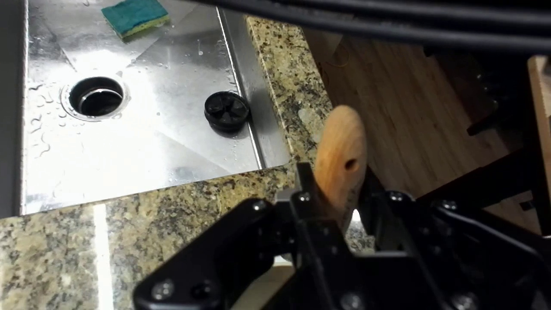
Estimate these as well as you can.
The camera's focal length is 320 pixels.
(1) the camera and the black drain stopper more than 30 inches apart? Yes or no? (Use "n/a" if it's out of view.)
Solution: No.
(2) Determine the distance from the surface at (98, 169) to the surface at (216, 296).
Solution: ~21.1 inches
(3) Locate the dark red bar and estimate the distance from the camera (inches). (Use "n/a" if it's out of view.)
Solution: n/a
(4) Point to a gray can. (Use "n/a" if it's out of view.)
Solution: n/a
